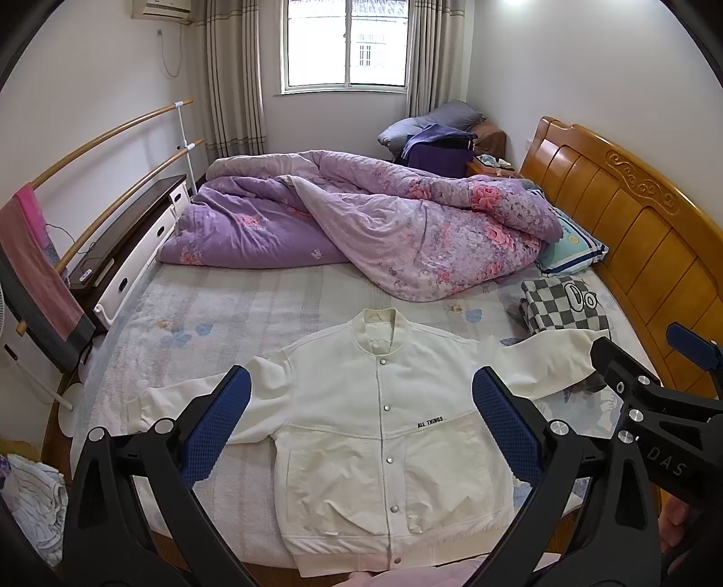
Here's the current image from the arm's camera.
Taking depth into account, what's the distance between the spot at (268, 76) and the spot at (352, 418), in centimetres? 317.3 centimetres
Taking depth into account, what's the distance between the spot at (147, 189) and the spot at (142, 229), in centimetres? 67.1 centimetres
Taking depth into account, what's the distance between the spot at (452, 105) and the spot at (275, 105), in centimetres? 185.1 centimetres
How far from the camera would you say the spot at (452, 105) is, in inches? 88.0 inches
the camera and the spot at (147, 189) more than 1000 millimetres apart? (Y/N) Y
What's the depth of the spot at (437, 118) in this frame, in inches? 85.1 inches
